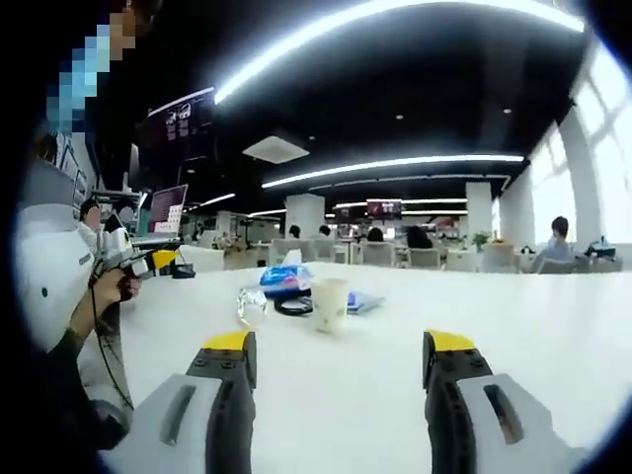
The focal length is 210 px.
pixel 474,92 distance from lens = 1.744 meters
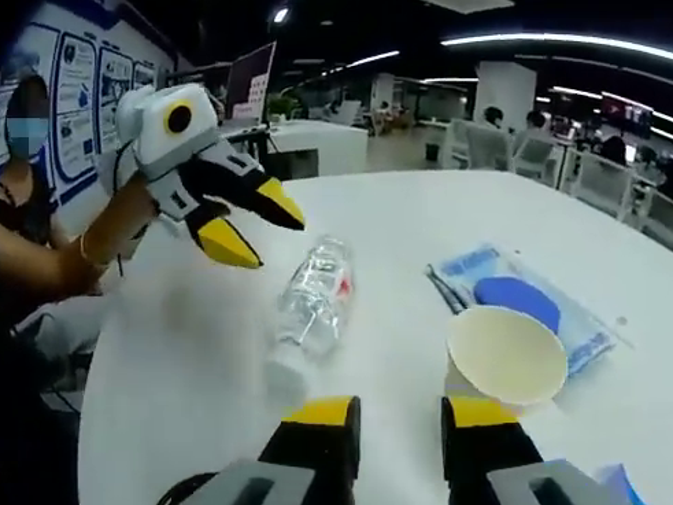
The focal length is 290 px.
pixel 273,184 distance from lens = 0.216 meters
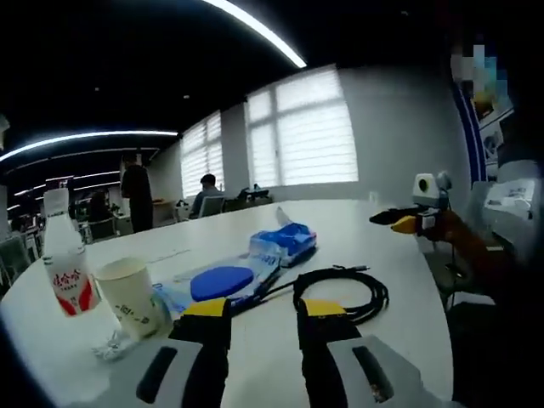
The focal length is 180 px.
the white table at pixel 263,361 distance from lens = 0.126 meters
